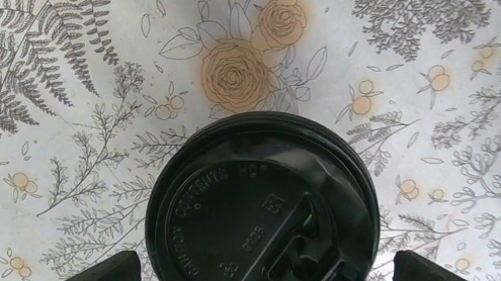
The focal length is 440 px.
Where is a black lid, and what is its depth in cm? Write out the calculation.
Position in the image: (262, 227)
Edges: (158, 178), (369, 270)
Apparent size = √((369 − 158)² + (270 − 178)²) = 230 px
Physical size ≈ 8.3 cm
Distance from the camera = focal length × physical size ÷ apparent size = 440 × 8.3 ÷ 230 = 15.9 cm
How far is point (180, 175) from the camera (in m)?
0.152
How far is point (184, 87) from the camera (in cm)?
25.8
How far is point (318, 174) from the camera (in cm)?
14.8
